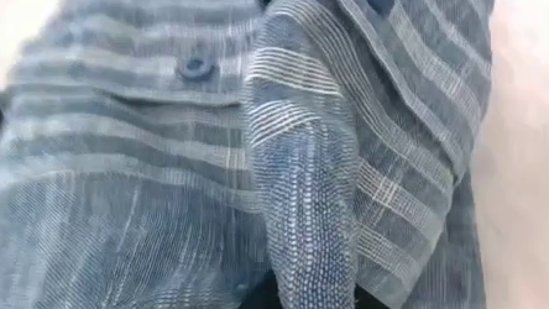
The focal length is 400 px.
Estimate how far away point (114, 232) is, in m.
0.125
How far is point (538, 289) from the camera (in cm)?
19.2
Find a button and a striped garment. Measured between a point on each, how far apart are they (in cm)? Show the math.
Button: pixel (195, 67), depth ≈ 15.8 cm
Striped garment: pixel (162, 82), depth ≈ 15.6 cm
Difference across the image ≈ 1.4 cm
Depth difference = 15.8 − 15.6 = 0.2 cm
Straight-line distance = √(difference across the image² + depth difference²) = √(1.4² + 0.2²) = 1.4 cm
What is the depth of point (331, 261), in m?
0.076
